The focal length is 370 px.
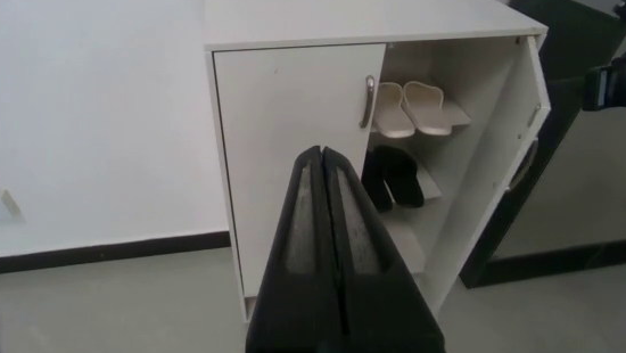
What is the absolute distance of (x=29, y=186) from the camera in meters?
0.988

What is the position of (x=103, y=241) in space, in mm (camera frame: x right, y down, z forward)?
(-694, 216, 1184)

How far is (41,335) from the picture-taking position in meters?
1.047

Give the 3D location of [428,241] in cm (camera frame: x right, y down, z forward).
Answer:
(34.0, 19.5, 112.5)

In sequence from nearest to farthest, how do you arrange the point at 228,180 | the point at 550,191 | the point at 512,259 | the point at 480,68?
the point at 228,180
the point at 480,68
the point at 550,191
the point at 512,259

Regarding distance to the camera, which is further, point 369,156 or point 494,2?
point 369,156

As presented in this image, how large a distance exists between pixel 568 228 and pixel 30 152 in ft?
5.005

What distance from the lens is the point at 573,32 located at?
2.628 feet

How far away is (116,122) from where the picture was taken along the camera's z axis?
0.927m

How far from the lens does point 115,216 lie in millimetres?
1130

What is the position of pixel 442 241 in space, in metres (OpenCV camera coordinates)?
(0.355, 0.181, 1.050)

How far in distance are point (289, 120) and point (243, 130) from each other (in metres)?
0.083

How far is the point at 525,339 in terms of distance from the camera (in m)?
1.179

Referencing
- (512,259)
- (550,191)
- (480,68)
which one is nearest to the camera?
(480,68)

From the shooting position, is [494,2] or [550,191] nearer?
[494,2]

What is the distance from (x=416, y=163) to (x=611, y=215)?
620 millimetres

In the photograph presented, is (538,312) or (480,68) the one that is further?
(538,312)

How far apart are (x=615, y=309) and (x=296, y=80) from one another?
135.7 cm

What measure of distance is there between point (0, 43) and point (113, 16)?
24.7 centimetres

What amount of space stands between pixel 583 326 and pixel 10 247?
1.835 meters

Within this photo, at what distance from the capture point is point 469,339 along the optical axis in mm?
1168

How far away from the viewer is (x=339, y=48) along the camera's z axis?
0.585 m

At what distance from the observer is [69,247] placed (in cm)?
116.7
